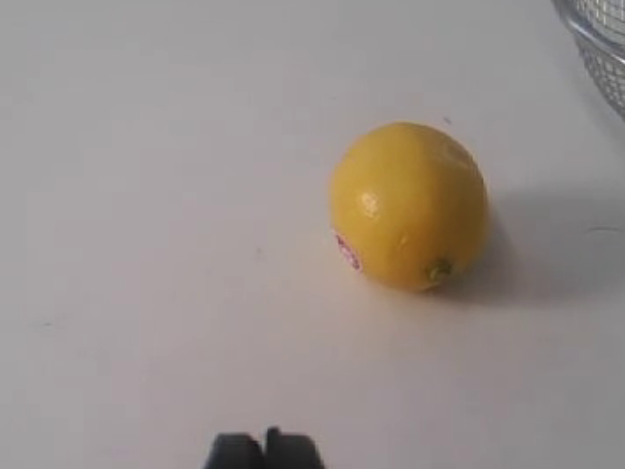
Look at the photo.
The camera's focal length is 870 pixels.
### Tell me how far into the scene pixel <450, 243> sits, measured from the camera.
about 29.6 cm

### Next: pixel <105, 61> or pixel <75, 349>, which is closer to the camera?
pixel <75, 349>

### how much deeper in the frame is pixel <574, 69> than pixel <578, 174>
about 6.7 cm

### Work out how far pixel <248, 264> is from pixel <75, 349>.
about 7.4 cm

### How far are pixel <450, 243> and pixel <574, 69> from each other?
about 18.6 cm

